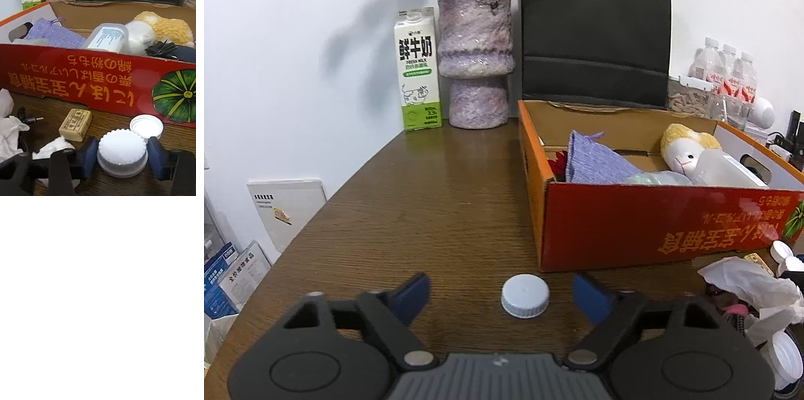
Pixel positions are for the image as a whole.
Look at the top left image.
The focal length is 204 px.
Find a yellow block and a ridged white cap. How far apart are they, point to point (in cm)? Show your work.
Yellow block: pixel (75, 124), depth ~ 18.1 cm
Ridged white cap: pixel (122, 149), depth ~ 13.9 cm
Offset across the image ~ 4.5 cm
Depth offset = 18.1 - 13.9 = 4.2 cm
Straight-line distance = sqrt(offset across the image**2 + depth offset**2) = sqrt(4.5**2 + 4.2**2) = 6.2 cm
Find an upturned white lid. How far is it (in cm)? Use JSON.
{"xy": [146, 126], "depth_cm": 18.2}
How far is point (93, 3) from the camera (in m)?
0.37
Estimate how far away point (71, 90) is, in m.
0.20
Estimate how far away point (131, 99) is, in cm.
18.8
